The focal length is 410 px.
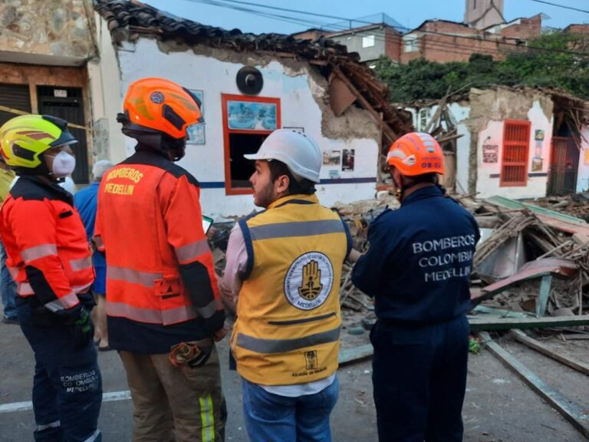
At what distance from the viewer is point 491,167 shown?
50.0 ft

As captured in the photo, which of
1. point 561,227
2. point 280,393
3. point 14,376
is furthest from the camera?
point 561,227

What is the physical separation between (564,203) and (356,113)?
8.92 m

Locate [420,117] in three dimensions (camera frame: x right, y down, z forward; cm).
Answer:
(499, -411, 1625)

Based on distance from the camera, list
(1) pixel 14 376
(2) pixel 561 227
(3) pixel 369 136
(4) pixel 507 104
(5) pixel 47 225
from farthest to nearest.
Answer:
1. (4) pixel 507 104
2. (3) pixel 369 136
3. (2) pixel 561 227
4. (1) pixel 14 376
5. (5) pixel 47 225

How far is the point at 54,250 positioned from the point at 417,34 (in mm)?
39508

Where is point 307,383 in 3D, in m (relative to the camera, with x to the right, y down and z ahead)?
(0.06, 0.71, 1.79)

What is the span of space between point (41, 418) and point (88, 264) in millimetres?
1008

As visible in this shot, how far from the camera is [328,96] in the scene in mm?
8719

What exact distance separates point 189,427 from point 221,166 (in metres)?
6.23

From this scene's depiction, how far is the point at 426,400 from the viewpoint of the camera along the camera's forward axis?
7.10ft

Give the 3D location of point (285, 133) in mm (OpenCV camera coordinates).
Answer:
(-38, -383, 1789)

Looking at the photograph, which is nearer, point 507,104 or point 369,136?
point 369,136

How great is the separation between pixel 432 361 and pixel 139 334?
1.47 metres

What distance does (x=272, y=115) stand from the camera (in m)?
8.16

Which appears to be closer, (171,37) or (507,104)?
(171,37)

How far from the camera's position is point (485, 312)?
5227mm

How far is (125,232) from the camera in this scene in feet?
6.24

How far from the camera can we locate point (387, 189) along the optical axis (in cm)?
981

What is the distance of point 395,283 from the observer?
215cm

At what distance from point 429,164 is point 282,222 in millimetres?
1026

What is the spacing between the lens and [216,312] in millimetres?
1966
